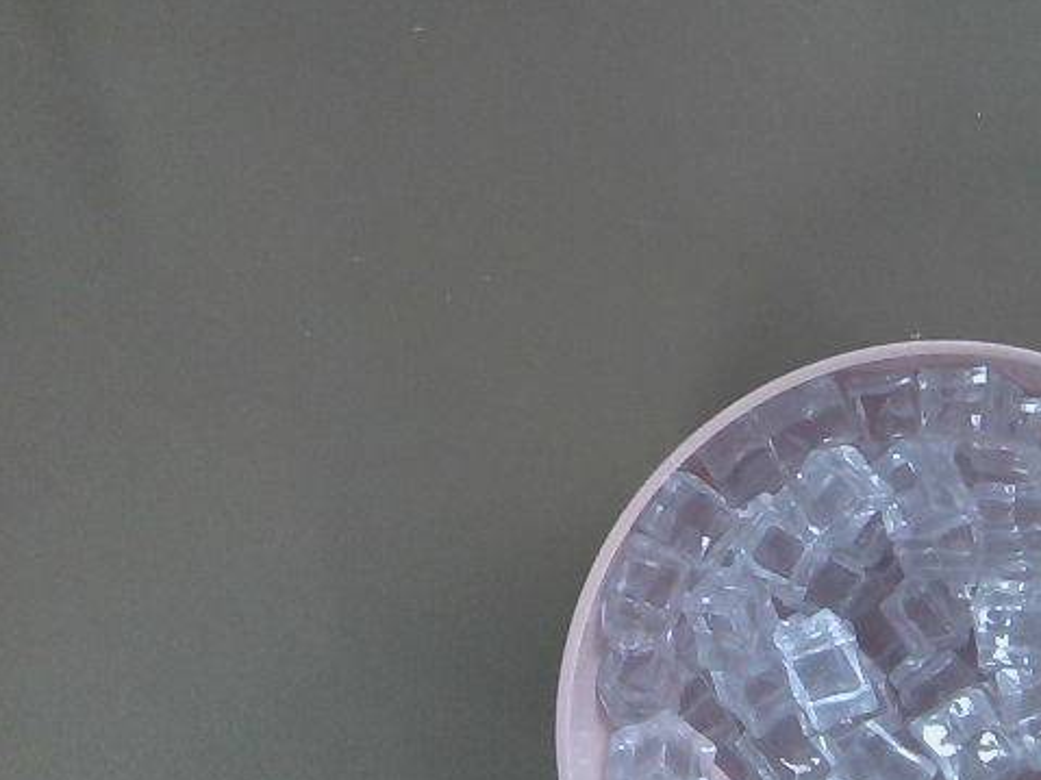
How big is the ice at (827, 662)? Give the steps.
True size ≈ 3.4 cm
Endpoints: (810, 615), (848, 719)
Size in the image = √((848 - 810)² + (719 - 615)²) = 111 px
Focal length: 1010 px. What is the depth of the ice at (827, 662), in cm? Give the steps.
Depth = focal length × true size / size in the image = 1010 × 3.4 / 111 = 30.9 cm
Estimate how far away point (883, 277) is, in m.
0.359
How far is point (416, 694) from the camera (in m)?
0.353
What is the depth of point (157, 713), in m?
0.350
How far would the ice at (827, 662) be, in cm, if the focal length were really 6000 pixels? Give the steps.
Depth = focal length × true size / size in the image = 6000 × 3.4 / 111 = 183.8 cm
